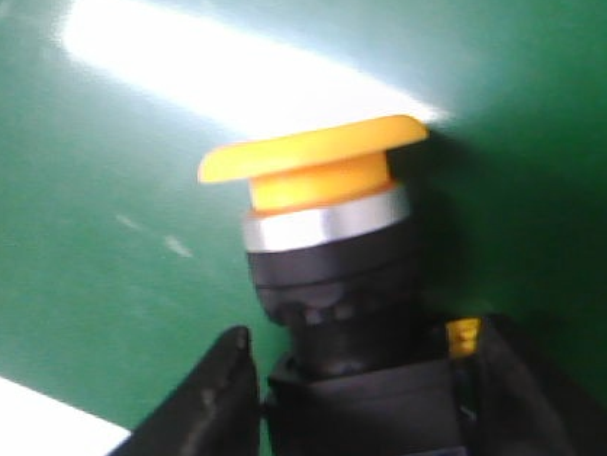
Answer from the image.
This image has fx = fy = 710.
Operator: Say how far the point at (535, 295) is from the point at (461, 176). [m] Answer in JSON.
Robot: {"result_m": 0.027}
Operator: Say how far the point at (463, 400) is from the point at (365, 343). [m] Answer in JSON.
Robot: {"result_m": 0.019}
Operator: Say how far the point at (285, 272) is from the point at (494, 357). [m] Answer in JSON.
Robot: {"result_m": 0.034}
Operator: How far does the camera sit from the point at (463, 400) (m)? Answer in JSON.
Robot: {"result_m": 0.114}
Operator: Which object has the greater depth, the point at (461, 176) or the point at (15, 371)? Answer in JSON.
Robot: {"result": "point at (15, 371)"}
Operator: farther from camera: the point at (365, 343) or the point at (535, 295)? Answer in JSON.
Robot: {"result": "point at (535, 295)"}
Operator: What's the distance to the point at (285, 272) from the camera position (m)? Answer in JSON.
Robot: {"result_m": 0.112}
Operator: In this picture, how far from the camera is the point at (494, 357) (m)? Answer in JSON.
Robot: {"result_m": 0.100}
